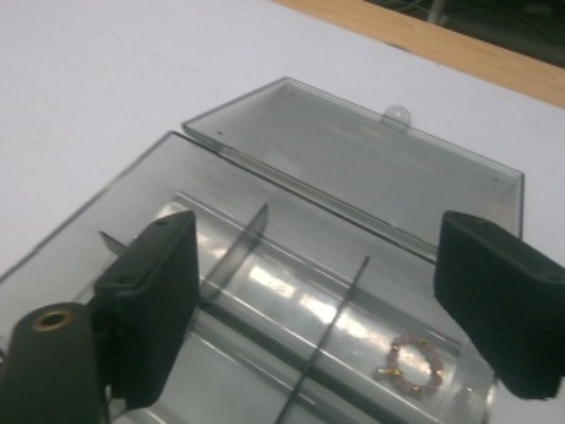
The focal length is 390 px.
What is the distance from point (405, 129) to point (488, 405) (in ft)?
0.589

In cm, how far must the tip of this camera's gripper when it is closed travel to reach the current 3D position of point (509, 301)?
5.4

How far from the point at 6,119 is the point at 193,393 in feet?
0.770

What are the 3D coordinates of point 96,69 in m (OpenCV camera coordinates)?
(-0.150, -0.114, 0.304)

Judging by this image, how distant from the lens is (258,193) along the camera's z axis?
0.201 m

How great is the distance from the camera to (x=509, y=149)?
0.901 ft

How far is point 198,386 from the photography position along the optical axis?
173 mm

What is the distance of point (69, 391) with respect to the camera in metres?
0.048

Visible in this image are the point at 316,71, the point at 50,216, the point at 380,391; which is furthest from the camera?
the point at 316,71

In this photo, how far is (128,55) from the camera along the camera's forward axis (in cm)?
31.6

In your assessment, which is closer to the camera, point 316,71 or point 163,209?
point 163,209

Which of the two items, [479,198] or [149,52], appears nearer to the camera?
[479,198]

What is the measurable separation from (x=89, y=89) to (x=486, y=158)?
0.970 ft

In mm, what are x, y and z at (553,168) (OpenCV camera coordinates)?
(187, -30, 267)

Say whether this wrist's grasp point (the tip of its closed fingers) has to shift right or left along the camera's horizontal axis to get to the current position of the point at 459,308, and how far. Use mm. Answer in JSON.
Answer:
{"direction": "right", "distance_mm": 35}

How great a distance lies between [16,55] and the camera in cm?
31.0

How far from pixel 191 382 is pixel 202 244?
7.3cm

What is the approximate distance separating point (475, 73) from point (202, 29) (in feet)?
0.818

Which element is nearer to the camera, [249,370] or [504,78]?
[249,370]

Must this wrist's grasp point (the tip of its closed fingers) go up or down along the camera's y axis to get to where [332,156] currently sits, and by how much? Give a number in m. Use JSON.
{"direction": "up", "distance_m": 0.044}

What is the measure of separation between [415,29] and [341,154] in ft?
0.696

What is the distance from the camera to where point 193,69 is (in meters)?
0.309

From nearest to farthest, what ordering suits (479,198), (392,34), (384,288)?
(384,288) < (479,198) < (392,34)

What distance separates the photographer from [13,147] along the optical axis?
25.1 centimetres

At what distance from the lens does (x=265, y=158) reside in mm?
255

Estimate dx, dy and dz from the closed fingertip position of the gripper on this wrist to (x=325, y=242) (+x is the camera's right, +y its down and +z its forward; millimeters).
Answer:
(16, 10, 90)

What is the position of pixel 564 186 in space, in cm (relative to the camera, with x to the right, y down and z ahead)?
(18.8, -1.7, 25.8)
